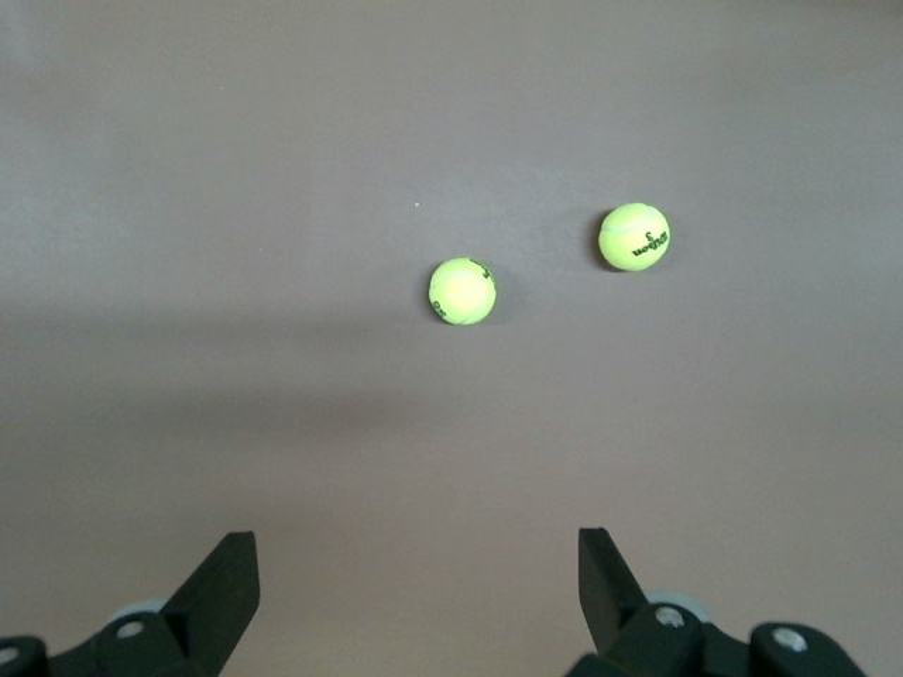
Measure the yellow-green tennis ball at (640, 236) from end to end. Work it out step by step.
True size ≈ 6.8 cm
Endpoints: (598, 236), (669, 236)
Apparent size = 669 - 598 = 71 px
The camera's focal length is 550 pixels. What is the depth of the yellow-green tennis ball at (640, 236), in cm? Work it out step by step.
Distance = focal length * true size / apparent size = 550 * 6.8 / 71 = 52.7 cm
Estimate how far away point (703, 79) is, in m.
0.58
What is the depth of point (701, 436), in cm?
62.4
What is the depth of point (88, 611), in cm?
60.5
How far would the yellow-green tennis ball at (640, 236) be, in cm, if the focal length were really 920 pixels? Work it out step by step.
Distance = focal length * true size / apparent size = 920 * 6.8 / 71 = 88.1 cm
